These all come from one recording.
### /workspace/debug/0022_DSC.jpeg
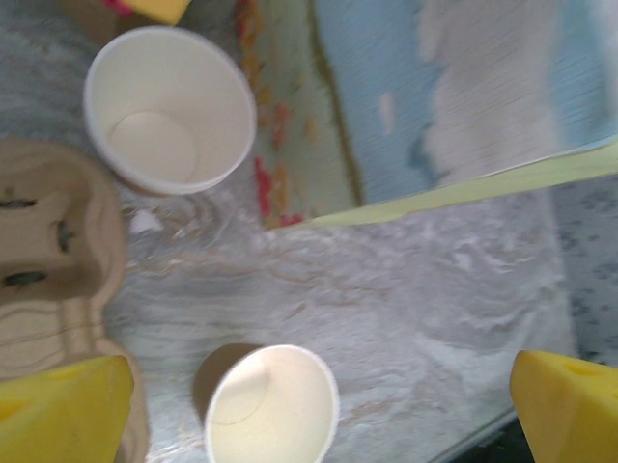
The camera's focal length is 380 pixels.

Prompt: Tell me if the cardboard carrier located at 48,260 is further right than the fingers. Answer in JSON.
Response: {"estimate": false}

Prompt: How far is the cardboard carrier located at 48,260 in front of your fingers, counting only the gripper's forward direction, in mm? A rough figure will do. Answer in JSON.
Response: {"estimate_mm": 138}

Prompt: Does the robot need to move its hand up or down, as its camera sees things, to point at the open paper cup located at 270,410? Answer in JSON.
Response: {"estimate": "down"}

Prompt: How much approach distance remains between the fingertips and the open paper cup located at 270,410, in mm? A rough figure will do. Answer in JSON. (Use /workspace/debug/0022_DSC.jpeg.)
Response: {"estimate_mm": 139}

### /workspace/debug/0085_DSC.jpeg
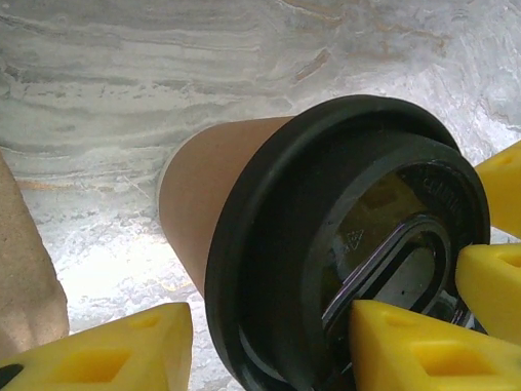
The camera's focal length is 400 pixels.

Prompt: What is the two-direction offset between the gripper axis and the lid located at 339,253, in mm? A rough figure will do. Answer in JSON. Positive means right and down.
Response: {"right_mm": 16, "down_mm": -17}

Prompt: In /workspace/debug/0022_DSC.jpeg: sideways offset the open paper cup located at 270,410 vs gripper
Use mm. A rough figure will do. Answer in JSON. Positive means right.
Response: {"right_mm": -37}

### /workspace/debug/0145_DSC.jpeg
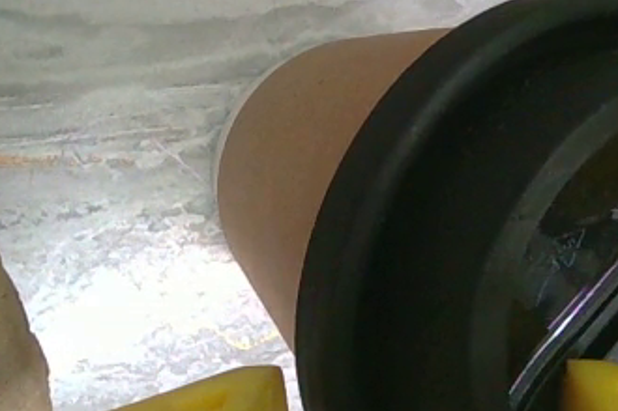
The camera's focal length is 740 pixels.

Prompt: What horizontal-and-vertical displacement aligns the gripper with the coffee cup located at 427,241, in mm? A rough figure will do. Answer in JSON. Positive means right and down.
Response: {"right_mm": 1, "down_mm": -23}

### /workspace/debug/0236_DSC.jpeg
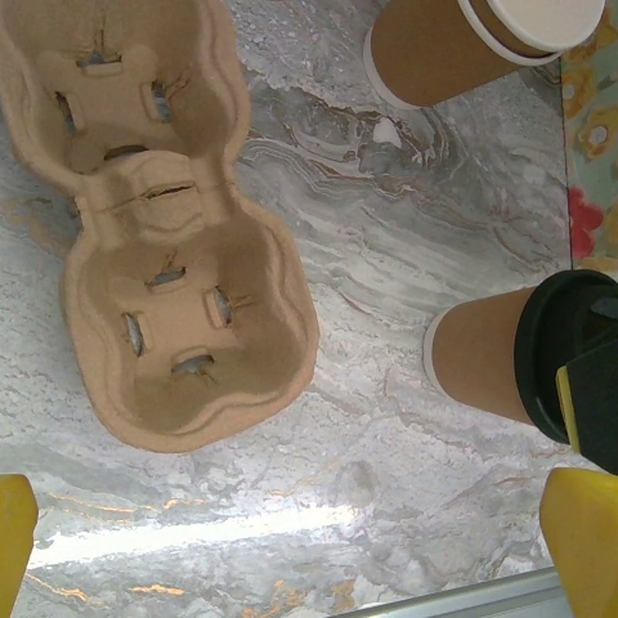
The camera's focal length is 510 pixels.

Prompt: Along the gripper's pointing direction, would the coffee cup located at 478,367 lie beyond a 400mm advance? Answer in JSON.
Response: {"estimate": false}

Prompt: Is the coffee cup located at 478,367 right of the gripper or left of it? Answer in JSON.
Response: {"estimate": "right"}

